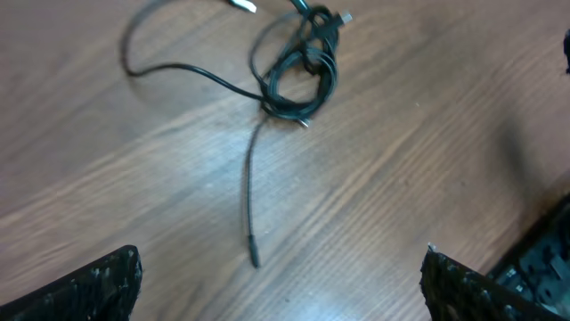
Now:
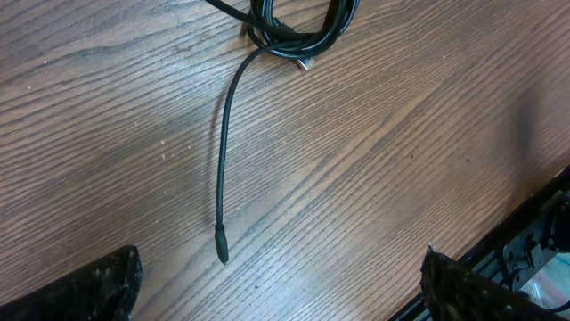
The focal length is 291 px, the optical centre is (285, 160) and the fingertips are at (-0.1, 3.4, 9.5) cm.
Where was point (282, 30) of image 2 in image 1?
[285, 102]
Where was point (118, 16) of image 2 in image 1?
[182, 109]
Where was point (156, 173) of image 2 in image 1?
[206, 208]
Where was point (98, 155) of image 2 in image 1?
[169, 197]
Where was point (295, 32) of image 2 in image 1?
[295, 103]
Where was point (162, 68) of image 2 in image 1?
[209, 137]
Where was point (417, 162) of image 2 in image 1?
[413, 188]
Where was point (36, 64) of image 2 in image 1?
[135, 142]
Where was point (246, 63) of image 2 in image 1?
[264, 127]
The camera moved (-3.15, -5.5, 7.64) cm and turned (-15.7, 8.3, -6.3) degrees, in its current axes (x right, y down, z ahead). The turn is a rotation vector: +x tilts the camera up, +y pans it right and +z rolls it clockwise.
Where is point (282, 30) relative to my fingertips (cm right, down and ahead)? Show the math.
Match in image 1: (285, 102)
Lens distortion: small
Without the rotation = (285, 102) rotated by (15.7, -8.3, 6.3) degrees = (252, 9)
Disparity in x = 252 - 282 = -30 px
Pixels from centre = 252 - 285 = -33 px
Depth = (focal length · move right - pixels from centre · move ahead) / disparity = (291 · (-3.15) - (-33) · 7.64) / (-30) = (-916.65 - (-252.12)) / (-30) = -664.53 / (-30) = 22.2 cm
Right of the camera = (x - centre x) · depth / focal length = (282 - 285) · 22.2 / 291 = -0.2 cm
Down from the camera = (y - centre y) · depth / focal length = (30 - 160) · 22.2 / 291 = -9.9 cm
Offset = (right, down, depth) - fingertips = (-0.2, -9.9, 22.2) - (-0.1, 3.4, 9.5) = (-0.1, -13.3, 12.7) cm
Between the fingers? no
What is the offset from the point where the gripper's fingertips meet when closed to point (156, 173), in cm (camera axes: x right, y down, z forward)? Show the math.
Match in image 1: (206, 208)
Lens distortion: small
Without the rotation = (206, 208) rotated by (15.7, -8.3, 6.3) degrees = (158, 116)
Disparity in y = 116 - 173 = -57 px
Pixels from centre = 116 - 160 = -44 px
Depth = (focal length · move down - pixels from centre · move ahead) / disparity = (291 · (-5.5) - (-44) · 7.64) / (-57) = (-1600.5 - (-336.16)) / (-57) = -1264.34 / (-57) = 22.2 cm
Right of the camera = (x - centre x) · depth / focal length = (156 - 285) · 22.2 / 291 = -9.8 cm
Down from the camera = (y - centre y) · depth / focal length = (173 - 160) · 22.2 / 291 = 1.0 cm
Offset = (right, down, depth) - fingertips = (-9.8, 1.0, 22.2) - (-0.1, 3.4, 9.5) = (-9.7, -2.4, 12.7) cm
Between the fingers? no
